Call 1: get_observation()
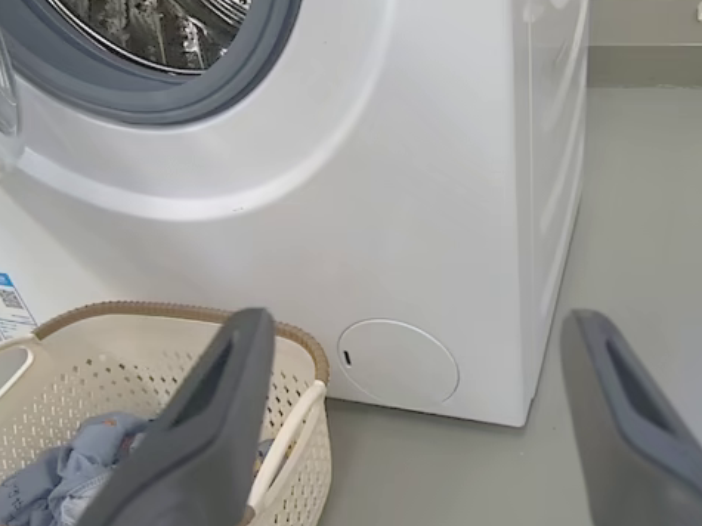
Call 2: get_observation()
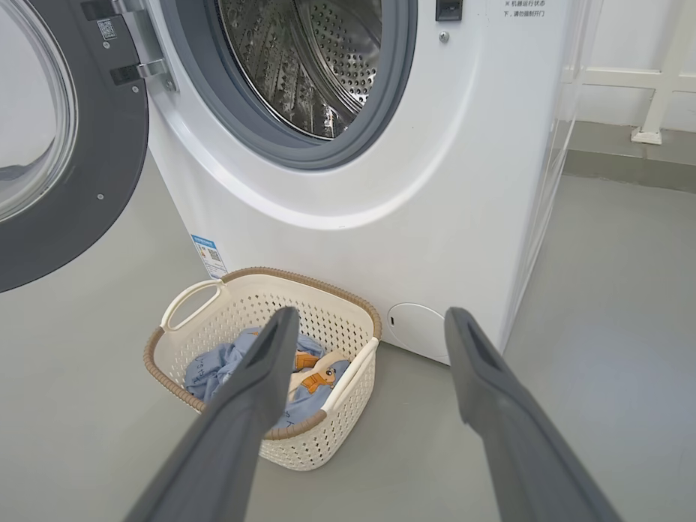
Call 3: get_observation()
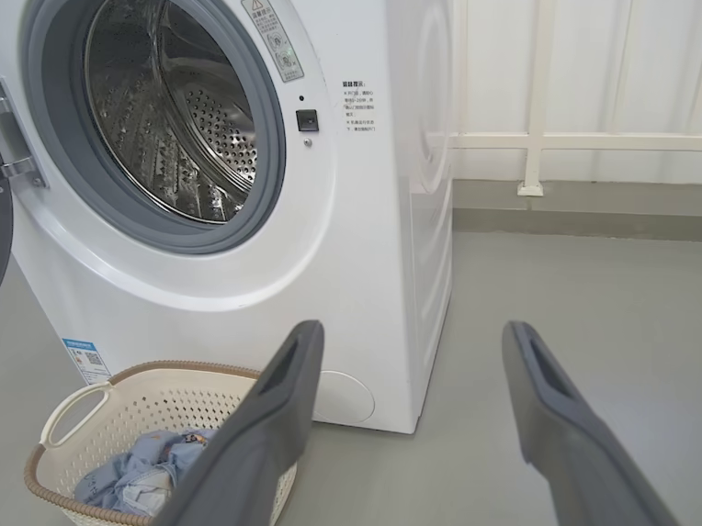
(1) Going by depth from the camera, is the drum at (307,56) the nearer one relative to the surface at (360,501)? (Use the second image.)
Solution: Nope.
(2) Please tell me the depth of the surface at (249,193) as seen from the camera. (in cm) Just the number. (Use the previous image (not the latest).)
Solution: 54.5
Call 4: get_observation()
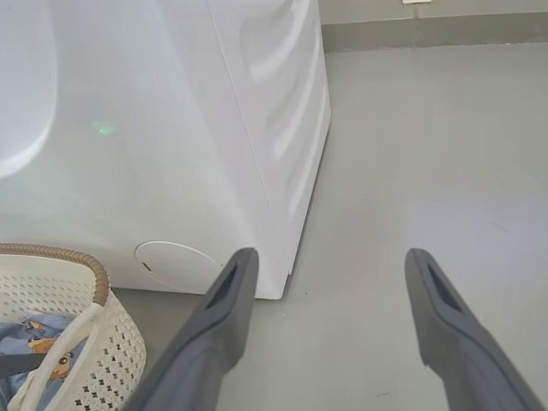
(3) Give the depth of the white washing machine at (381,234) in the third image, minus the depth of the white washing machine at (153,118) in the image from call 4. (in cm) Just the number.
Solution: 20.9
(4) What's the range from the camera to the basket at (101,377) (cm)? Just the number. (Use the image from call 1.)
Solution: 67.4
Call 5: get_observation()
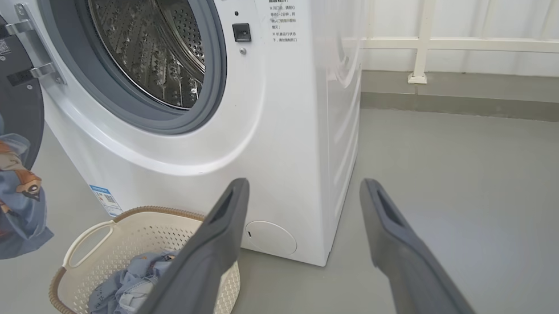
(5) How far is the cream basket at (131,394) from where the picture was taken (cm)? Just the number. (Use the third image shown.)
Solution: 66.1
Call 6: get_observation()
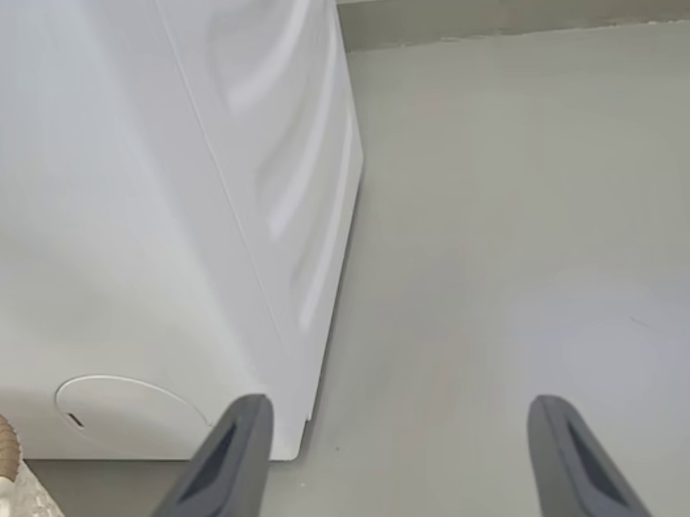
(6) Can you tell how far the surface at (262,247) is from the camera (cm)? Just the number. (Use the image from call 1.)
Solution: 58.0
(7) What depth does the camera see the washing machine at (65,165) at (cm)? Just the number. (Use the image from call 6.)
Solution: 30.2
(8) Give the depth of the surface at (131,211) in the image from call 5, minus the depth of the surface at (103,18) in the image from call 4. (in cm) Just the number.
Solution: 35.4
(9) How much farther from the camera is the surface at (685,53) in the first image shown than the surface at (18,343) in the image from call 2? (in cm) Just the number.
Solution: 38.8
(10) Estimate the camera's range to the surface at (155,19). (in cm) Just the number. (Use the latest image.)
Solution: 29.5
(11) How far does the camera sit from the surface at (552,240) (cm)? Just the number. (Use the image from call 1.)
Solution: 65.5
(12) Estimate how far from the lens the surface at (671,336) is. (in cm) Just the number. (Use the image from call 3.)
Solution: 77.0
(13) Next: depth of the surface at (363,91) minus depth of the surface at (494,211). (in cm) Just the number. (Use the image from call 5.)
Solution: 44.5
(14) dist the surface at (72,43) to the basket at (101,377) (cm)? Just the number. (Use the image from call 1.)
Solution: 28.9
